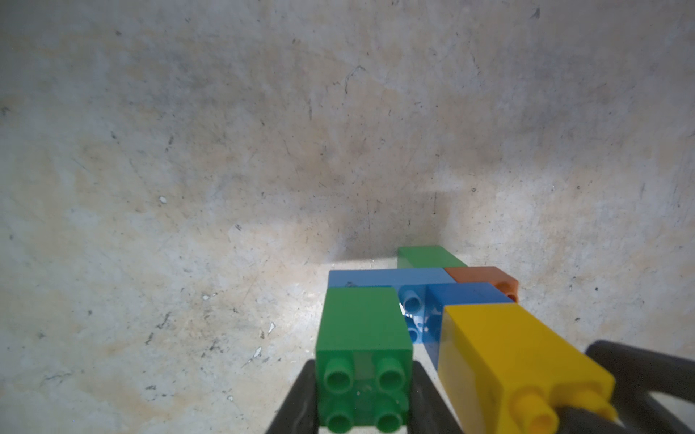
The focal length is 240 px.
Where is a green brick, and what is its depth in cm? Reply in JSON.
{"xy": [363, 342], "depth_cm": 7.0}
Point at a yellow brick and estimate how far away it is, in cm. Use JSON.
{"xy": [512, 371], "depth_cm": 6.2}
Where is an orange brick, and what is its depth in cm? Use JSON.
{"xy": [467, 275], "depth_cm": 11.3}
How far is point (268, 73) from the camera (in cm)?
13.7
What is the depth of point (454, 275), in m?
0.113
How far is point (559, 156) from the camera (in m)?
0.169
